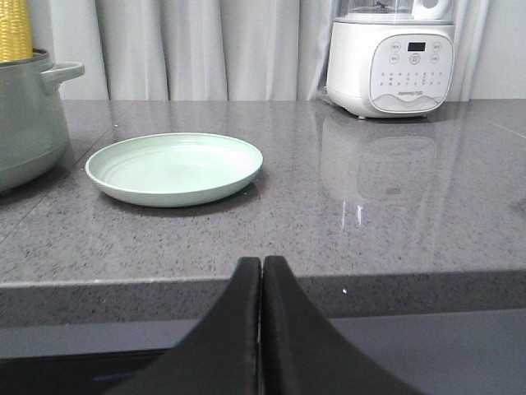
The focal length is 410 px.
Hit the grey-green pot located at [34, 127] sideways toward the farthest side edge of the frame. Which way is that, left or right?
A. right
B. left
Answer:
A. right
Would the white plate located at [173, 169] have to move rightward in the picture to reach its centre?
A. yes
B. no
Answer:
A. yes
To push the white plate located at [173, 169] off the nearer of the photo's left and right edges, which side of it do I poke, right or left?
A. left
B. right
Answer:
B. right
